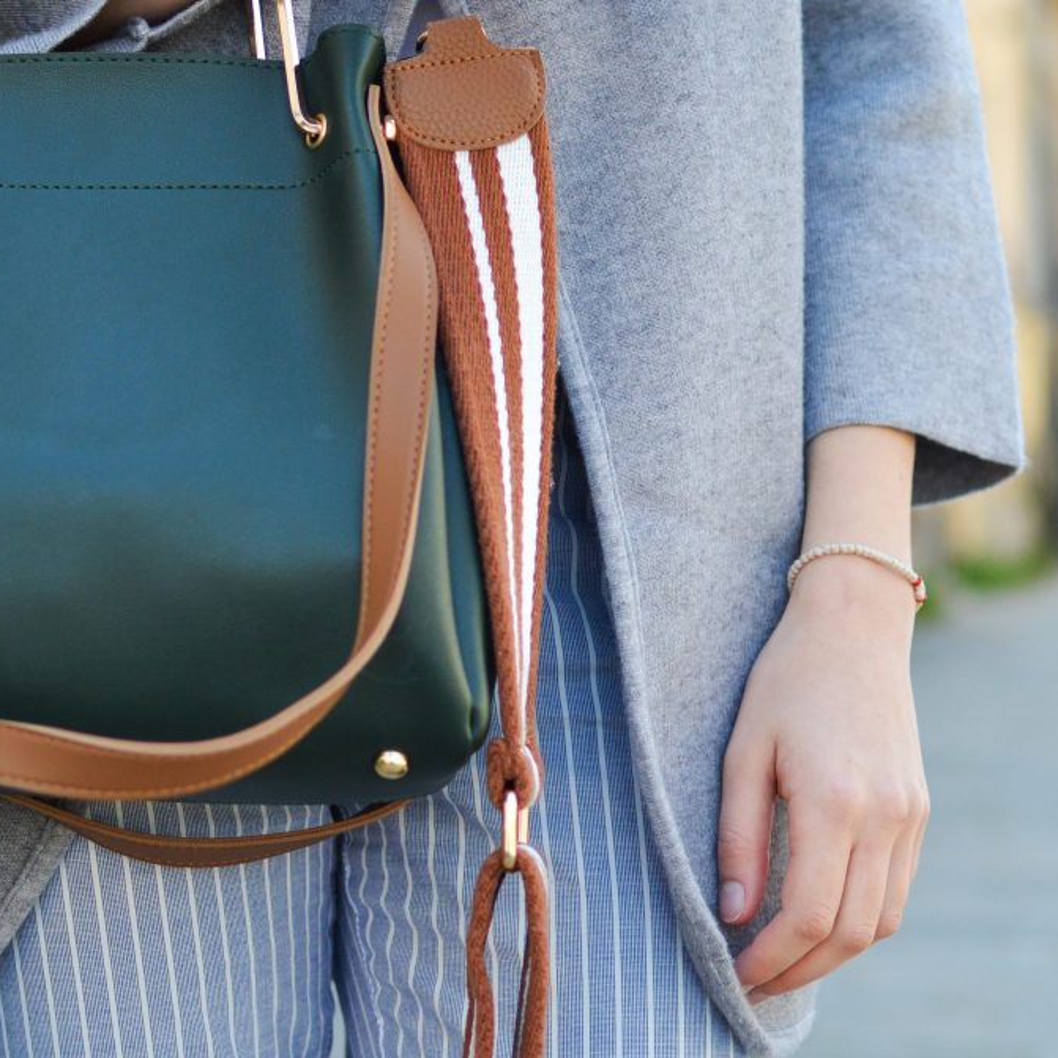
the depth at the pearl beaded bracelet at [864, 554] (mm)? Use a full sentence.
Answer: The range from the camera to the pearl beaded bracelet at [864, 554] is 1181 millimeters.
